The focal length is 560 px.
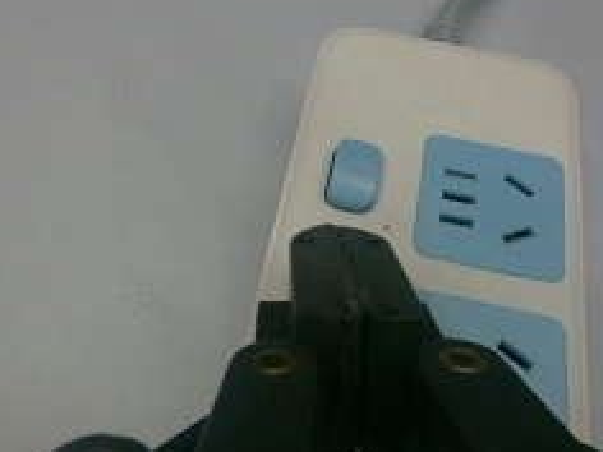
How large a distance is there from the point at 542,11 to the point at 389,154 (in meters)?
0.115

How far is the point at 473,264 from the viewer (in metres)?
0.122

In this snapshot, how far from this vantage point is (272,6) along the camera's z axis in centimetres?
19.9

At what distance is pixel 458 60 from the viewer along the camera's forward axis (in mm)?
151

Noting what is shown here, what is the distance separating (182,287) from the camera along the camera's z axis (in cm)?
14.6

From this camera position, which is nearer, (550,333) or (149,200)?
(550,333)

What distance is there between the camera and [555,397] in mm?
109

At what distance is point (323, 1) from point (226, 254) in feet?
0.347

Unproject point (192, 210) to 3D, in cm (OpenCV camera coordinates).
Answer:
(-3.1, -0.4, 15.8)

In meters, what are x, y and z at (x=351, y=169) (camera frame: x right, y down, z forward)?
(0.011, -0.013, 0.130)

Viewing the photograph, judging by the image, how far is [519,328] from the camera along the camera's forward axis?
11.6cm

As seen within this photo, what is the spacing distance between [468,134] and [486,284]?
4.0cm

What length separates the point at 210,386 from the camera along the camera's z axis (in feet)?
0.442

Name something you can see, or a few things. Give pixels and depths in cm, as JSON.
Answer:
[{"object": "white power strip", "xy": [440, 100], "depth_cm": 14.4}, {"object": "blue switch", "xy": [353, 174], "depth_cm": 12.9}]

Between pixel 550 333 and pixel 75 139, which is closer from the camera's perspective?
pixel 550 333

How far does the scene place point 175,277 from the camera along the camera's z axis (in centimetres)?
14.8

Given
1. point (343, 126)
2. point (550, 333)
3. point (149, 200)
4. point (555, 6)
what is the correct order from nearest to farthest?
point (550, 333)
point (343, 126)
point (149, 200)
point (555, 6)

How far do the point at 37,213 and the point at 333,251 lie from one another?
10.1cm
